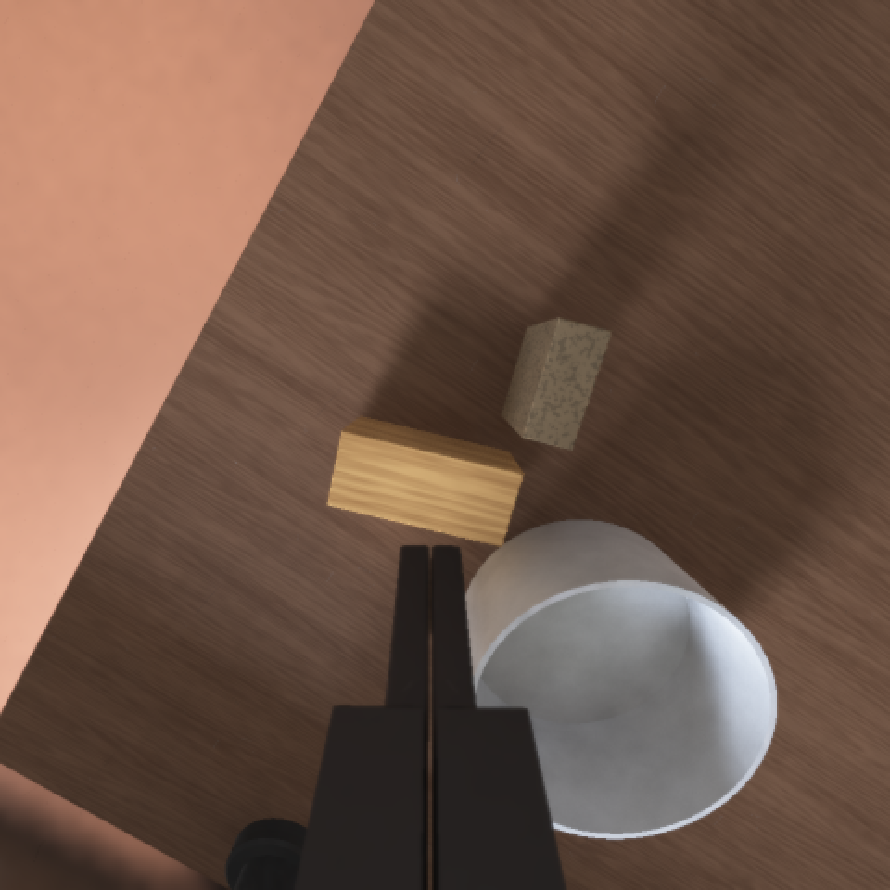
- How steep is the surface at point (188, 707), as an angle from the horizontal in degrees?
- 0 deg
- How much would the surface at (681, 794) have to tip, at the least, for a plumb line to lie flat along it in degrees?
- 0 deg
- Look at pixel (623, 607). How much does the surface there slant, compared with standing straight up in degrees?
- 90 deg
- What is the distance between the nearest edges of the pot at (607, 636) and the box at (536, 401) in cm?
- 7.7 centimetres
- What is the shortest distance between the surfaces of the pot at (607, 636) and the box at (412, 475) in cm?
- 2.7 centimetres
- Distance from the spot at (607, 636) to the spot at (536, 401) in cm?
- 22.6 centimetres
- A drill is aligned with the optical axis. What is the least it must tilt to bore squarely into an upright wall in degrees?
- 78 deg
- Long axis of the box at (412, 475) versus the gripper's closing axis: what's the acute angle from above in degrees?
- 13 deg
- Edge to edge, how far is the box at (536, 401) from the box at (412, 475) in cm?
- 2.5 centimetres
